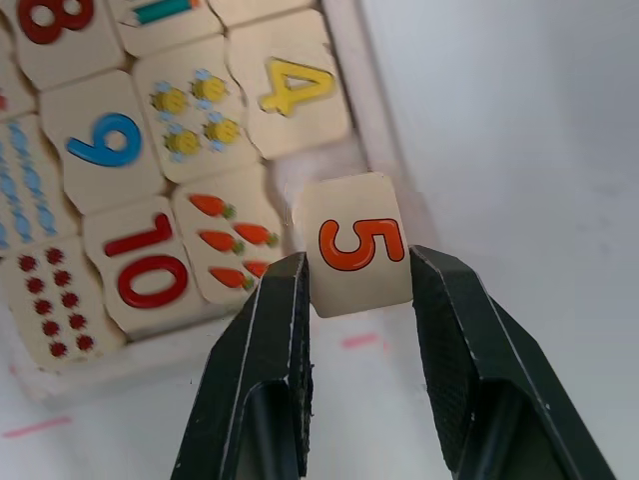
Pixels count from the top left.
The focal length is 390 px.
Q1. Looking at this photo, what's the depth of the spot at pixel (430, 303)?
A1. Somewhere near 8.5 centimeters.

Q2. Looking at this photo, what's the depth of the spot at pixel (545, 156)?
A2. Somewhere near 11.0 centimeters.

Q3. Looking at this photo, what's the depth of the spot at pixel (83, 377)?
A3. Somewhere near 12.2 centimeters.

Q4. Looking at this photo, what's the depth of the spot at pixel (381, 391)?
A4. Somewhere near 12.1 centimeters.

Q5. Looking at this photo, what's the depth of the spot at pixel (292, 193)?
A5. Somewhere near 11.1 centimeters.

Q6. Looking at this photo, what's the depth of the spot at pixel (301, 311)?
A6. Somewhere near 7.4 centimeters.

